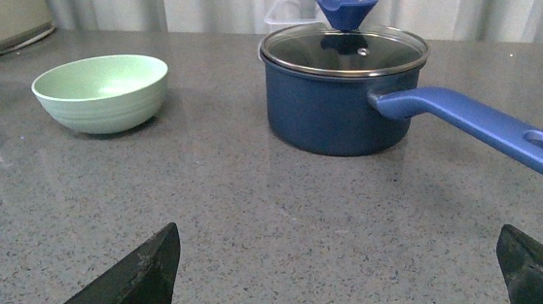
Measured left/right from the fingertips, the navy pot @ (333, 109) sits 2.2 centimetres right.
The approach-axis offset between the TCP and the navy pot @ (333, 109) is 25.0 centimetres.
